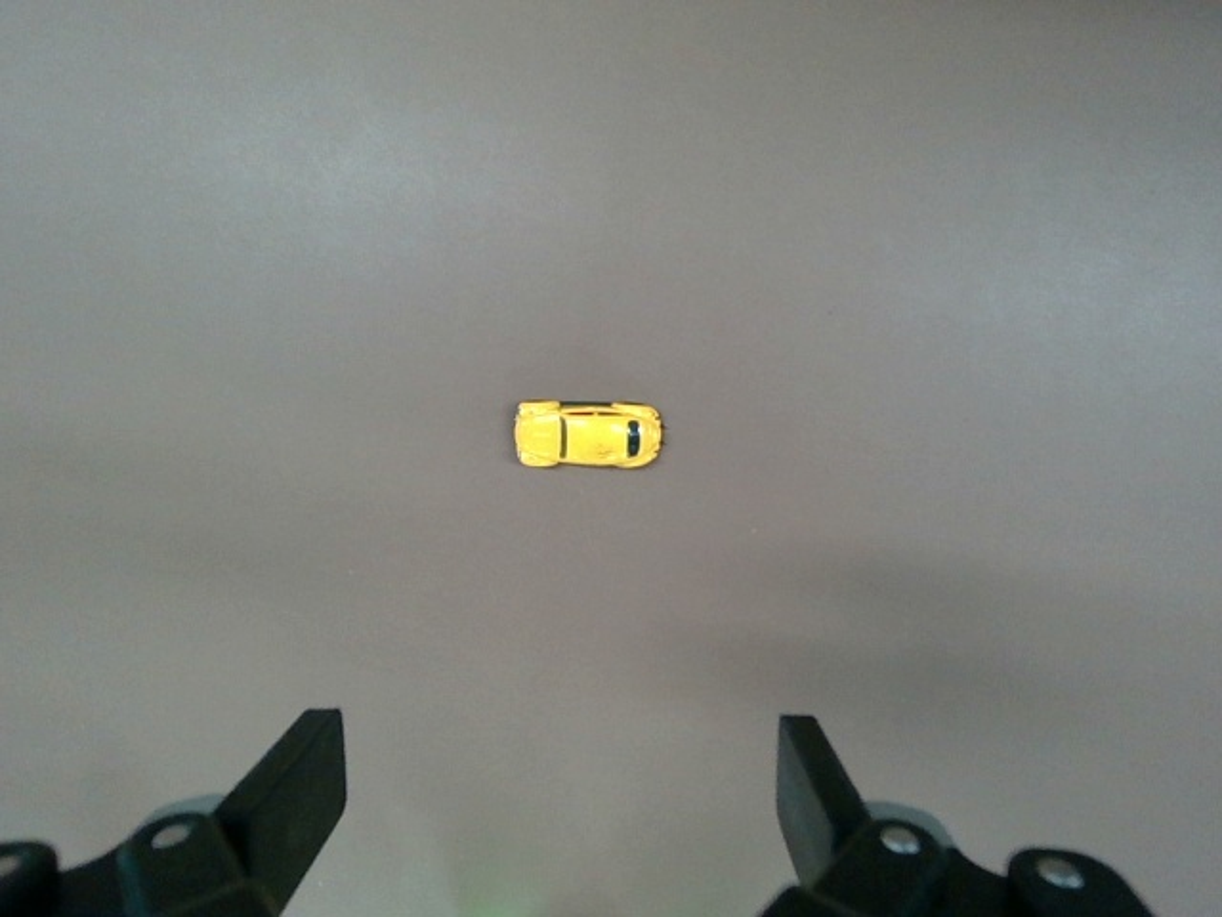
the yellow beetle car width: 2 inches.
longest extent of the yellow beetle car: 4 inches.
